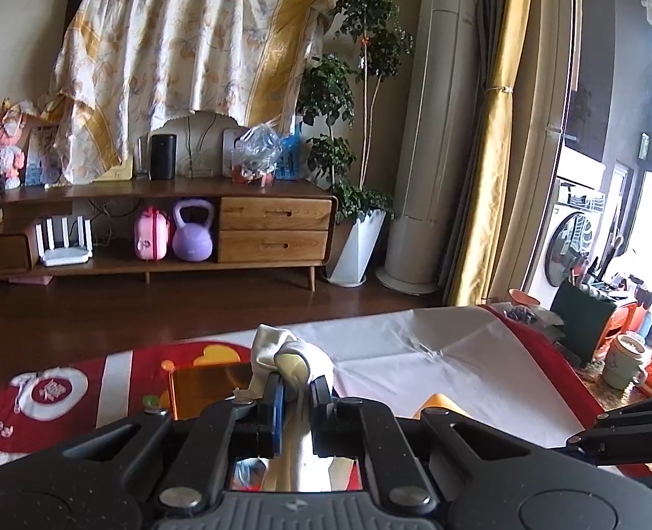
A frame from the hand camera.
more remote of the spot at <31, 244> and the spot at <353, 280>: spot at <353, 280>
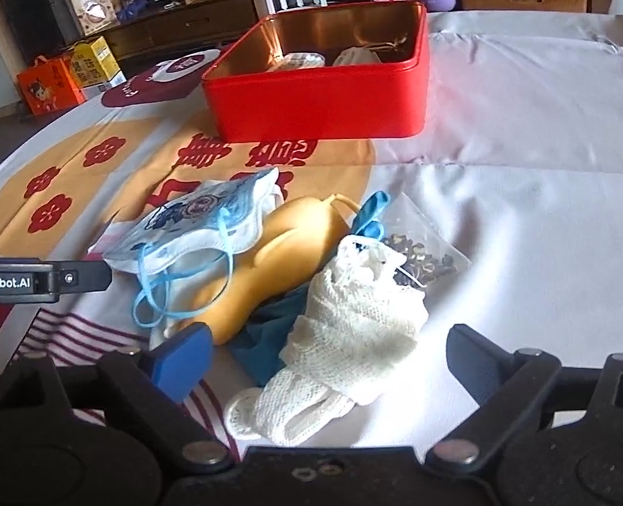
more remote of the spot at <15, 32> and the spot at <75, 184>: spot at <15, 32>
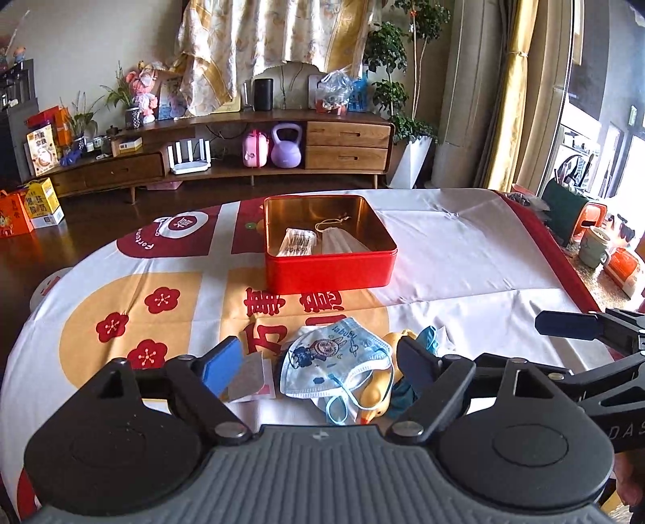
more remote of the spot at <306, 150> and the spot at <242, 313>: spot at <306, 150>
